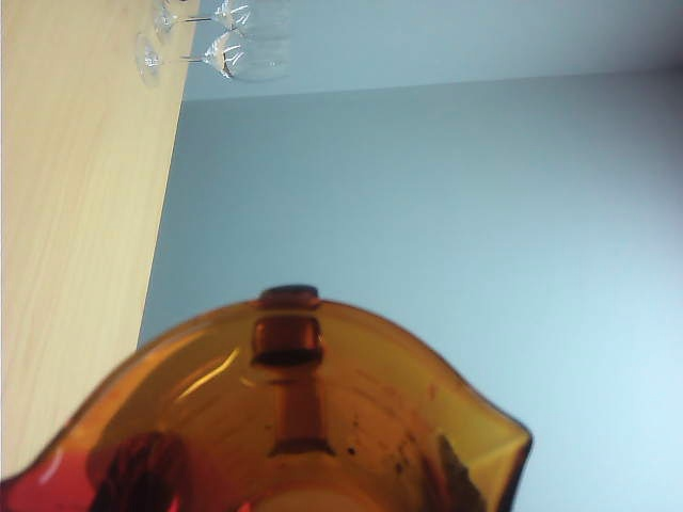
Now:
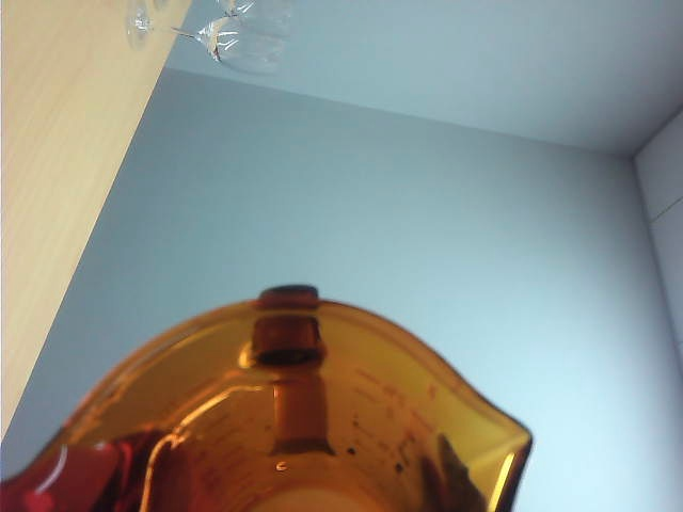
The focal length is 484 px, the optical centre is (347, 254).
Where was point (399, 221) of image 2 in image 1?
[446, 193]
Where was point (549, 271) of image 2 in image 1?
[616, 208]
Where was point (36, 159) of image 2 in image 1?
[83, 210]
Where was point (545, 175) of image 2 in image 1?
[591, 109]
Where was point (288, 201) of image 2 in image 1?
[332, 198]
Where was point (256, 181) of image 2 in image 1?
[297, 187]
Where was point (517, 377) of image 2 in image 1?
[604, 324]
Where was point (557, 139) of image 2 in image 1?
[595, 68]
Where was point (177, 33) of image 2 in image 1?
[187, 61]
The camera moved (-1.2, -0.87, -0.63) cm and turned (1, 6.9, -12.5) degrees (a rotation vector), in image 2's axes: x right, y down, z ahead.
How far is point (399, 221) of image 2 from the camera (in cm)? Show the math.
Match in image 1: (446, 193)
Lens distortion: small
With the camera's turn undone = (446, 193) rotated by (-1, -6.9, 12.5) degrees = (396, 219)
Shift in x = 396 - 399 = -3 px, too small to triangulate
Depth by eye ≈ 197.6 cm
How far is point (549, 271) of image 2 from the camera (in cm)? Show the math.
Match in image 1: (616, 208)
Lens distortion: small
With the camera's turn undone = (616, 208) rotated by (-1, -6.9, 12.5) degrees = (547, 269)
Shift in x = 547 - 549 = -2 px, too small to triangulate
Depth by eye ≈ 194.8 cm
